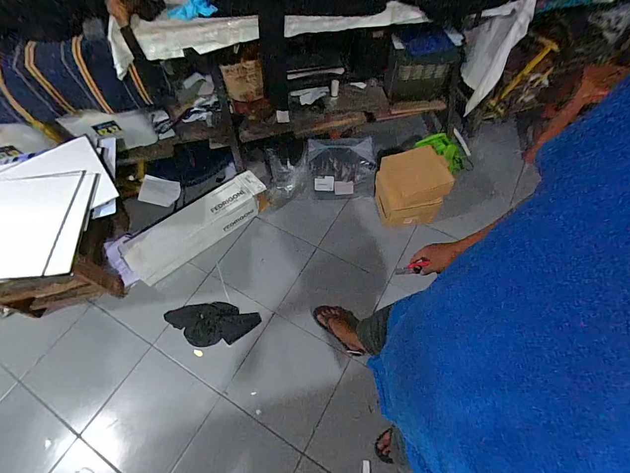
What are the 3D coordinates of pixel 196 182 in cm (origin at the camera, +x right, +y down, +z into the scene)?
(-74.0, -33.8, 196.1)

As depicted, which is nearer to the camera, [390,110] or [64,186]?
[64,186]

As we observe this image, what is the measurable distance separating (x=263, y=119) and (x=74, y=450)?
5.559ft

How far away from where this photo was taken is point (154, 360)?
4.562 ft

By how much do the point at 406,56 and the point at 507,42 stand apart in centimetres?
43.0

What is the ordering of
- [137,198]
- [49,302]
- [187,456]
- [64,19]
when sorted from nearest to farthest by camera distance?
1. [64,19]
2. [187,456]
3. [49,302]
4. [137,198]

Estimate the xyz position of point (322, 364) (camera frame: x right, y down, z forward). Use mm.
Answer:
(33, 551, 1342)

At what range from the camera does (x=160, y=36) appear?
3.481ft

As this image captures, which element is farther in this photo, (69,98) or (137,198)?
(137,198)

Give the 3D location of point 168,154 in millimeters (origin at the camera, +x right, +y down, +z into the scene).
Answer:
(-833, -466, 1774)

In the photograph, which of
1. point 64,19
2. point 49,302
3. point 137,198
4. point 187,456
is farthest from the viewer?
point 137,198

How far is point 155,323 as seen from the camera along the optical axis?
1454 mm

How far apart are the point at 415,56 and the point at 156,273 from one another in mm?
1670

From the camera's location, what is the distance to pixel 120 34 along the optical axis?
102.8cm

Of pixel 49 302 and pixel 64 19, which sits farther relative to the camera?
pixel 49 302

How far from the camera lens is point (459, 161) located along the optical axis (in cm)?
159.9

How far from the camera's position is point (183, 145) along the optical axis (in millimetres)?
1759

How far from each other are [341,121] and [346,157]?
0.23 metres

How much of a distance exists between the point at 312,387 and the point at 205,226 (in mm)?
913

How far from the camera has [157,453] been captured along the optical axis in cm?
123.6

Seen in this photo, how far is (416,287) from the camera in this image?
147.5 cm

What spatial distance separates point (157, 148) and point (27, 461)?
58.36 inches

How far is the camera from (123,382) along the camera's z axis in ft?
4.46
